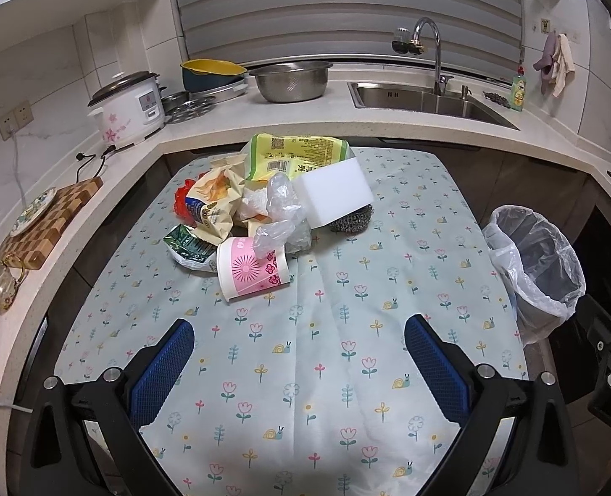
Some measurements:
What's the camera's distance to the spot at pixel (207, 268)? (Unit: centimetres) about 34.2 centimetres
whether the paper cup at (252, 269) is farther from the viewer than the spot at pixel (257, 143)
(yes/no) no
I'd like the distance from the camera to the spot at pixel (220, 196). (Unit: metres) about 0.342 metres
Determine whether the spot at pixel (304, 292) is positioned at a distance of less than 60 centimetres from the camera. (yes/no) yes
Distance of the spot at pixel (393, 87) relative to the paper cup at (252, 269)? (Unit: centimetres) about 99.6 centimetres
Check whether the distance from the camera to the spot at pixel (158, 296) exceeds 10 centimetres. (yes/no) yes
